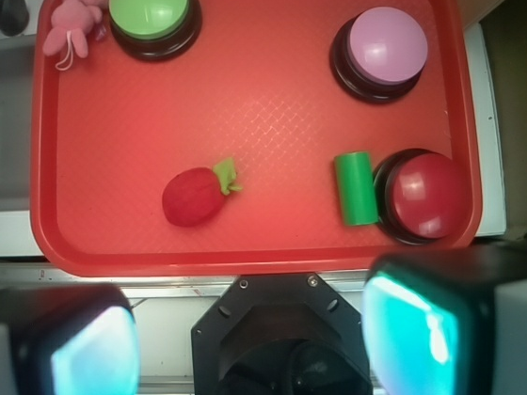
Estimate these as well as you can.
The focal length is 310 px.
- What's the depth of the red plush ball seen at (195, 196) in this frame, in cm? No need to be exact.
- 26 centimeters
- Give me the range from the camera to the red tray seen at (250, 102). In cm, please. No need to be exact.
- 29 centimeters
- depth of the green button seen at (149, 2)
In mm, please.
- 262 millimeters
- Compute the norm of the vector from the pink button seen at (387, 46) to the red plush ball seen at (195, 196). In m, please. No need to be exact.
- 0.21 meters
